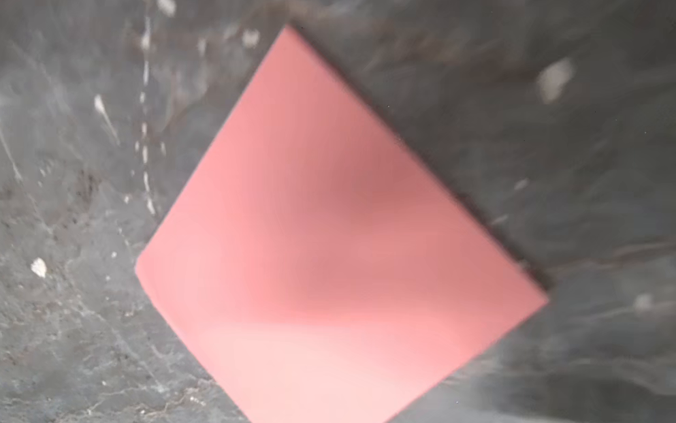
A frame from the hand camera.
Question: Is a pink page in the frame? Answer yes or no.
Answer: yes

Question: Give me the depth of the spot at pixel (x=331, y=76). Reply in plain English.
Answer: Roughly 0.100 meters.

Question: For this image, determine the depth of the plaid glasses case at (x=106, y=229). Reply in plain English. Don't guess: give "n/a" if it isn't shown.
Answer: n/a

